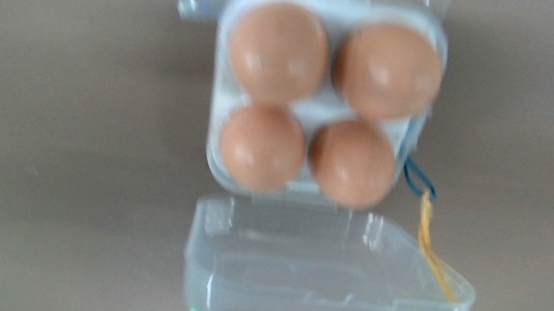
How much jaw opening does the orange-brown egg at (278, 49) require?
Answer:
About 0.039 m
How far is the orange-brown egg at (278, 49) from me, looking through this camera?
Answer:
About 0.143 m
